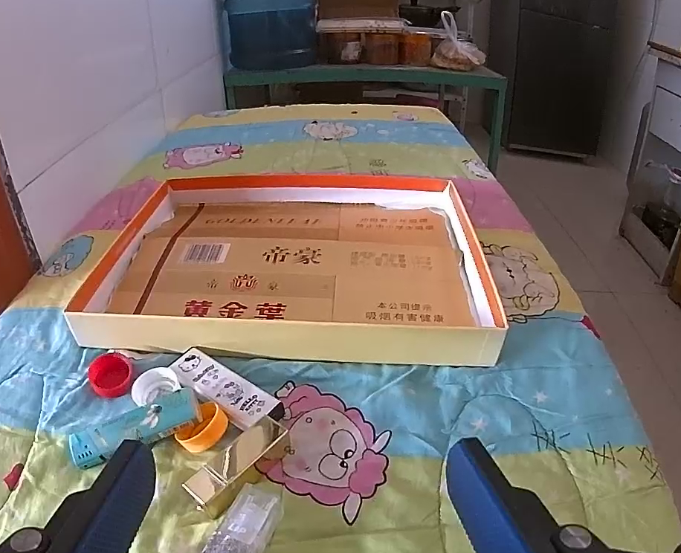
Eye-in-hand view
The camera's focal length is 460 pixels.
- Depth estimate for the shallow cardboard tray at column 283, row 343, please.
a) 79.0 cm
b) 16.5 cm
c) 46.9 cm
d) 27.8 cm
- d) 27.8 cm
- Which would the camera see as farther away: the point at column 273, row 74 or the point at column 123, row 132?
a) the point at column 273, row 74
b) the point at column 123, row 132
- a) the point at column 273, row 74
- Which one is farther, camera-wise: the point at column 165, row 27 or the point at column 470, row 134?
a) the point at column 470, row 134
b) the point at column 165, row 27
- a) the point at column 470, row 134
